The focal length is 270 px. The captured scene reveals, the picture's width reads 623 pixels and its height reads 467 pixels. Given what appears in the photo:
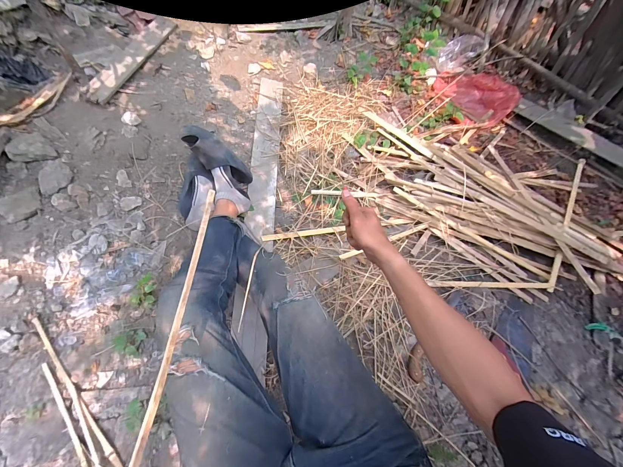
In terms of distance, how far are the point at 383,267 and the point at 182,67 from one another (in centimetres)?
128.2

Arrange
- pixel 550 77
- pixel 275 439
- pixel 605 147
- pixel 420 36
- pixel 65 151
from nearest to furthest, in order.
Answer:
1. pixel 275 439
2. pixel 65 151
3. pixel 605 147
4. pixel 550 77
5. pixel 420 36

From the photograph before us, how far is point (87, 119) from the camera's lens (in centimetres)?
102.2

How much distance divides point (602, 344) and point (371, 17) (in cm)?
179.6

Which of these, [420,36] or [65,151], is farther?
[420,36]

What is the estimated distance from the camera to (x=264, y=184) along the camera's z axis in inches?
41.78

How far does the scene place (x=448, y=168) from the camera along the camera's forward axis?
106.6 centimetres

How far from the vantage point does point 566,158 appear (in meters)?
1.111

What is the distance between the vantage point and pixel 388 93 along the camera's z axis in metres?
1.342

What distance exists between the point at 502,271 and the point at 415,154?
53.1 centimetres

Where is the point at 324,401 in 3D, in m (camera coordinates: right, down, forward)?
(0.022, 0.291, 0.471)

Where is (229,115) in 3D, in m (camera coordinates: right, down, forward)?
(-0.355, -0.509, 1.171)

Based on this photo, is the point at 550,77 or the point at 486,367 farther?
the point at 550,77

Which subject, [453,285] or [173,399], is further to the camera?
[453,285]

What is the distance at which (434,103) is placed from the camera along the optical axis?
130.8 cm

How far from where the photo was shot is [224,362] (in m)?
0.487

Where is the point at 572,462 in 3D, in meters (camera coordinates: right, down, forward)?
(0.238, 0.209, 0.247)

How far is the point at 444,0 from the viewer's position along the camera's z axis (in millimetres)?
1369

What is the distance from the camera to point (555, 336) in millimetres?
805

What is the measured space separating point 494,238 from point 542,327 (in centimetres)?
30.0

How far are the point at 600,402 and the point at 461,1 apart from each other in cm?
173.3

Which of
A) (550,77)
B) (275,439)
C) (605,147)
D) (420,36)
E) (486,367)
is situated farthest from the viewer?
(420,36)

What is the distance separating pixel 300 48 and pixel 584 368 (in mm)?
1681
